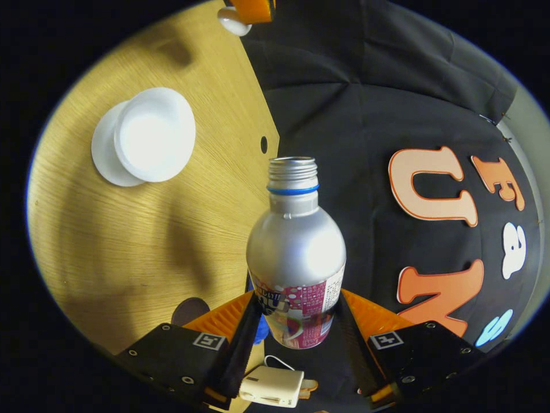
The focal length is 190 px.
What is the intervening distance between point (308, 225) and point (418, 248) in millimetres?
447

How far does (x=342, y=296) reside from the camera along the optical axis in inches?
4.59

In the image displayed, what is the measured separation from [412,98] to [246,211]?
2.678 ft

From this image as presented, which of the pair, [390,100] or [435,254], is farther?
[390,100]

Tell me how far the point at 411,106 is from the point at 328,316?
0.82 meters

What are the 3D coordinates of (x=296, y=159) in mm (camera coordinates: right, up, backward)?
(11, 27, -91)

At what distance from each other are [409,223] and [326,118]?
426 mm

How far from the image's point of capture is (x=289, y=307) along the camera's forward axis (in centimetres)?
9.7

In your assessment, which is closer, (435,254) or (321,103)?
(435,254)

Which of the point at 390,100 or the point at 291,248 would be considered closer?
the point at 291,248

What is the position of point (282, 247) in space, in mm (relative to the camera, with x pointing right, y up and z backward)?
(4, -23, -90)

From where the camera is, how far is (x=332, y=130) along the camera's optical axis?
19.52 inches

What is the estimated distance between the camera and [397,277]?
0.35 m

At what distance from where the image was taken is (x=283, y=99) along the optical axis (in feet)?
1.78

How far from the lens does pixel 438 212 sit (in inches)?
14.06

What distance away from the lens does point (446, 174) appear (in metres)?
0.38

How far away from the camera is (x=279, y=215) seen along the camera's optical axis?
0.10 m
